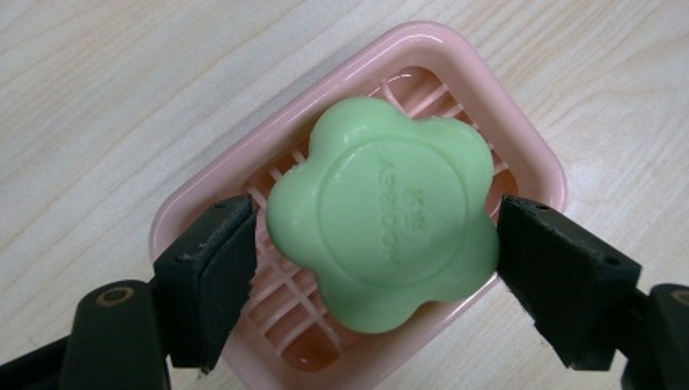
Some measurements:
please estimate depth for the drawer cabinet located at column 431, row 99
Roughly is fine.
I can't tell, because I don't see any drawer cabinet.
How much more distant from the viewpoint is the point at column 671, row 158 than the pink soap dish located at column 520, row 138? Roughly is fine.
The point at column 671, row 158 is farther by 38 millimetres.
